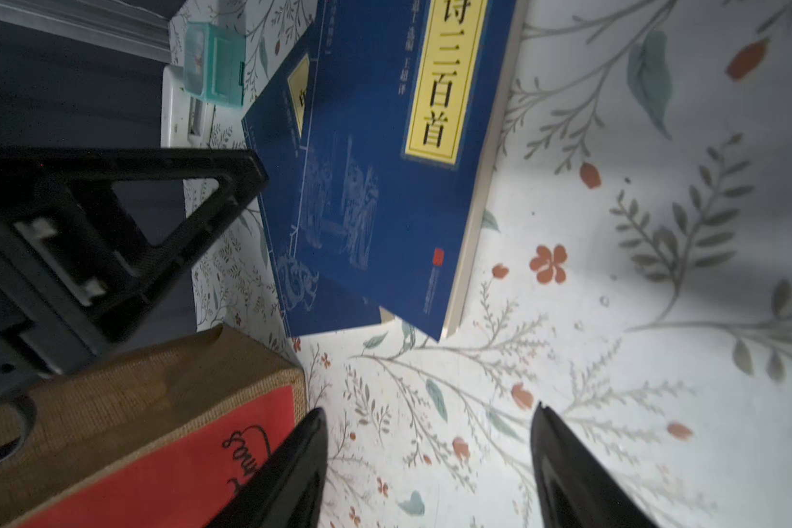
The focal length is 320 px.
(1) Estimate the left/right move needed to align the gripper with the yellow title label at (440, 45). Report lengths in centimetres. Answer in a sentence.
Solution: The TCP must translate sideways to align with the yellow title label at (440, 45), by 0.1 centimeters right.
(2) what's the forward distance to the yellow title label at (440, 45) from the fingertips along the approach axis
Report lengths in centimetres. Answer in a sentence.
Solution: The remaining forward travel before the fingers are even with the yellow title label at (440, 45) is 10.6 centimeters.
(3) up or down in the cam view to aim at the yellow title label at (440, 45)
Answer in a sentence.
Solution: For pointing at the yellow title label at (440, 45), the required shift in the wrist image is up.
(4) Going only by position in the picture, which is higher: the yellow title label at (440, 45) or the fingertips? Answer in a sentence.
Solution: The yellow title label at (440, 45) is higher in the picture.
